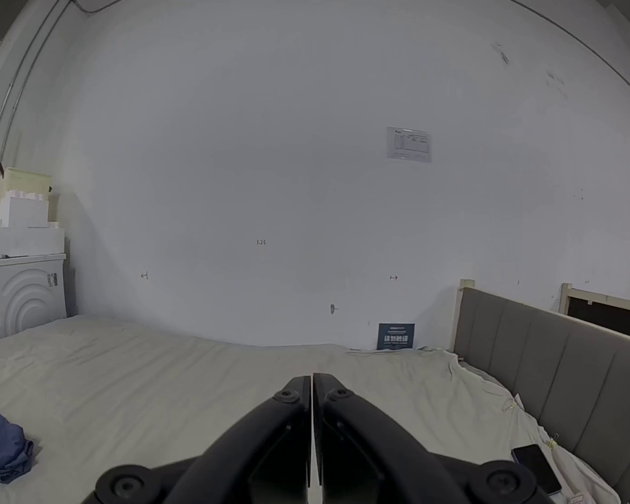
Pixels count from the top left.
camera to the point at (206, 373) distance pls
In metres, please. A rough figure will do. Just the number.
0.79
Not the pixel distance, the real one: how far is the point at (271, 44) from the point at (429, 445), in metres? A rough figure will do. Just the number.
1.81
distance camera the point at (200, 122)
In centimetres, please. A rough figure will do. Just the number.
118
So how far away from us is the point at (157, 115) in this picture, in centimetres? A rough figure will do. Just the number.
118
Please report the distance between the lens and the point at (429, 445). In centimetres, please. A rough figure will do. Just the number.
46
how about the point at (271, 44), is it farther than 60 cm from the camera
Yes
